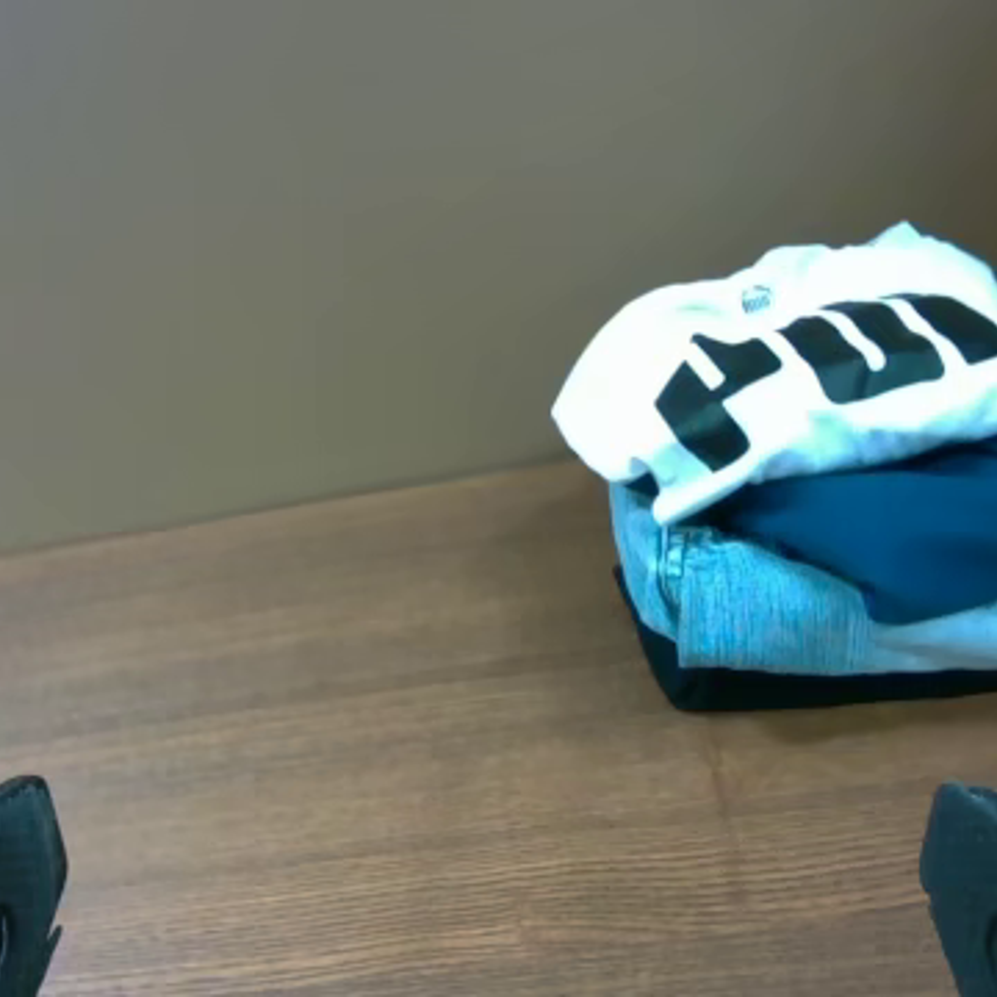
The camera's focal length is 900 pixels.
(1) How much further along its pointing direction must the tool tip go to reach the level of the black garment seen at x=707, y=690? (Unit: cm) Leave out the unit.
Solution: 23.2
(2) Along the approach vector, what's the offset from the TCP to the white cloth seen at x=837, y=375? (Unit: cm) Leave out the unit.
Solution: 25.8
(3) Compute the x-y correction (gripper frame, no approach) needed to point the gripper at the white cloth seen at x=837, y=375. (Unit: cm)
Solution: right 12.2 and down 2.9
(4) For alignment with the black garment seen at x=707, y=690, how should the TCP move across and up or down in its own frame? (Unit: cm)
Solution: right 7.9 and down 15.6
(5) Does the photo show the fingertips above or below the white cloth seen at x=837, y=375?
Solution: below
